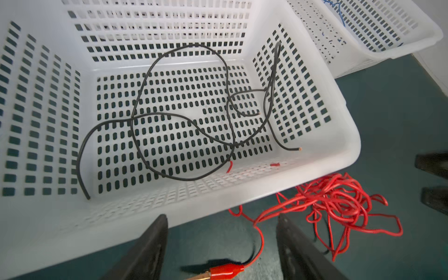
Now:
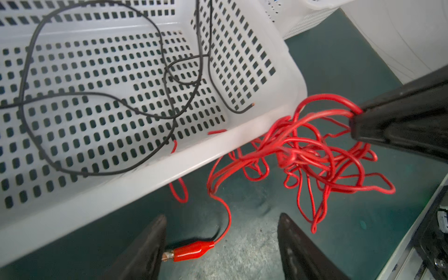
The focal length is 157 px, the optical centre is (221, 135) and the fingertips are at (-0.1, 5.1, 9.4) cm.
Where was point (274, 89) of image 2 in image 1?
[327, 137]
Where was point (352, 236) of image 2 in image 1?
out of view
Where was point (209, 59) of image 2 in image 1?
[265, 93]
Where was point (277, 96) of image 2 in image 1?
[330, 144]
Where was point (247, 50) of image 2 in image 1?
[304, 95]
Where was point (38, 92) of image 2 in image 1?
[141, 107]
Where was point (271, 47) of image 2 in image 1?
[329, 99]
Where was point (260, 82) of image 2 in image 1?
[313, 125]
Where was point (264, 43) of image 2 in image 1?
[323, 94]
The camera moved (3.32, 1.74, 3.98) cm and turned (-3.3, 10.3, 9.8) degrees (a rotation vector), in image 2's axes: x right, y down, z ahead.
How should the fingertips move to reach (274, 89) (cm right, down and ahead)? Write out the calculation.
Match in image 1: (327, 137)
Lens distortion: small, but non-square pixels can throw off triangulation
Depth: about 18.2 cm
Right of the camera: about 6.2 cm
Down from the camera: about -4.9 cm
From the fingertips = (right, down, depth) - fingertips = (6.2, -4.9, 18.2) - (-0.1, 5.1, 9.4) = (6.3, -10.0, 8.8) cm
Would closing now pinch that exact spot? no
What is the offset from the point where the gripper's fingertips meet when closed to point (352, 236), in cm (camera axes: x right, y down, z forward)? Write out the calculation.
Match in image 1: out of view, so can't triangulate
Depth: about 23.2 cm
Right of the camera: about 19.6 cm
Down from the camera: about 14.0 cm
From the fingertips = (right, down, depth) - fingertips = (19.6, 14.0, 23.2) - (-0.1, 5.1, 9.4) = (19.7, 8.9, 13.8) cm
Would closing now pinch that exact spot? no
